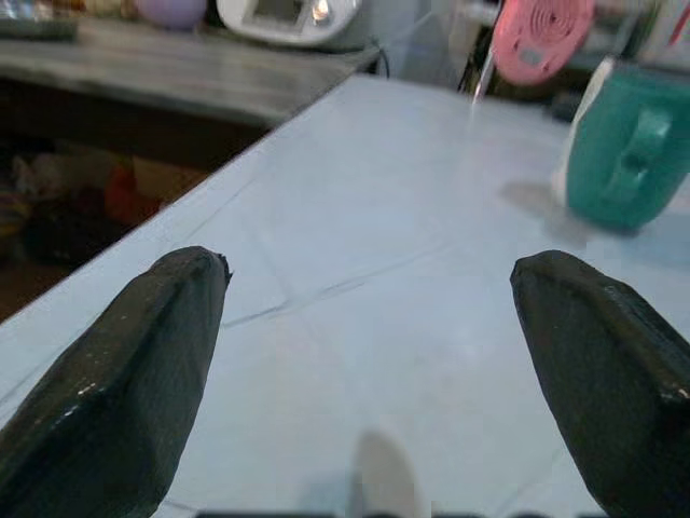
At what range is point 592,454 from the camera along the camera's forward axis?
0.07 m

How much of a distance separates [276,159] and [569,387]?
0.29 meters

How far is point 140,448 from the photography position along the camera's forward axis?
0.06 meters

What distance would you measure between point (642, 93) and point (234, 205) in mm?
248

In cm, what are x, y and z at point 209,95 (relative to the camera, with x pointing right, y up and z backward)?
(-14.3, 16.9, -47.2)

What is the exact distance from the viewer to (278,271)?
204 mm

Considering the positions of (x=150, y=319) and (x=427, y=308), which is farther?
(x=427, y=308)

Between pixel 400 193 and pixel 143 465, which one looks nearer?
pixel 143 465

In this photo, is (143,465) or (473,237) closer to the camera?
(143,465)

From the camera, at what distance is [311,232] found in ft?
0.79

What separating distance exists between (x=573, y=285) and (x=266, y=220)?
0.19 m

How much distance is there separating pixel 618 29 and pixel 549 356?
75.4cm

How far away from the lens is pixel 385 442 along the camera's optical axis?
13.3 centimetres

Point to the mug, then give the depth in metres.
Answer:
(631, 146), 0.256 metres

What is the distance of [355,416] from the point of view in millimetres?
140

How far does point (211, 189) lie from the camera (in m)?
0.27

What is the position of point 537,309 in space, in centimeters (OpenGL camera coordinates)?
(4.1, -1.2, -9.2)

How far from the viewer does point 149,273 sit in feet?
0.26
